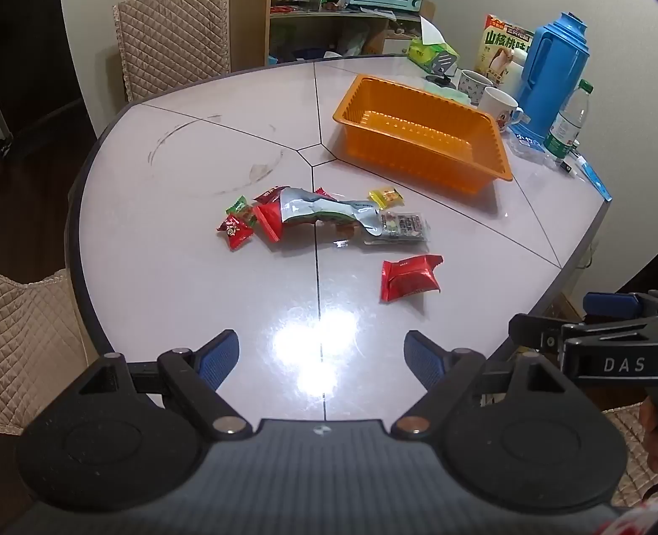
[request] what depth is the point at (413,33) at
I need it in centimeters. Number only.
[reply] 122.8
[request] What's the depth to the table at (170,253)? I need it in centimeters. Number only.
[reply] 32.7
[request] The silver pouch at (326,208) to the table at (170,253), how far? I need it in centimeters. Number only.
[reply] 18.4
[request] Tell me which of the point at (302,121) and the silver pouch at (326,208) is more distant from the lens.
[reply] point at (302,121)
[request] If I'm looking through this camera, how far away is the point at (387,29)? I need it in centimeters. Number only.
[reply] 112.8
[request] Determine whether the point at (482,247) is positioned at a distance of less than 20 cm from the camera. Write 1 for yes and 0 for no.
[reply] 0
